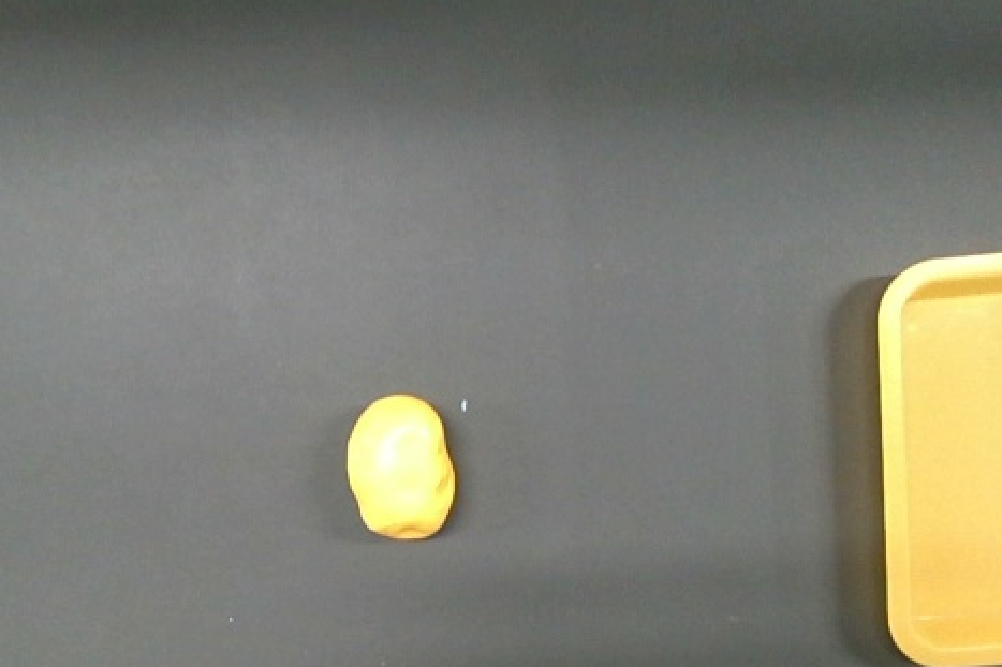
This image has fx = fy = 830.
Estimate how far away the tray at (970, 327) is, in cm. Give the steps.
Real size ≈ 25.6 cm
Edges: (970, 258), (970, 665)
Apparent size = 665 - 258 = 407 px
Distance from the camera = focal length × real size / apparent size = 830 × 25.6 / 407 = 52.2 cm
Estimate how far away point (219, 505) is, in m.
0.557
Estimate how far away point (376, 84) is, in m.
0.537
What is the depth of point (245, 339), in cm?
55.0
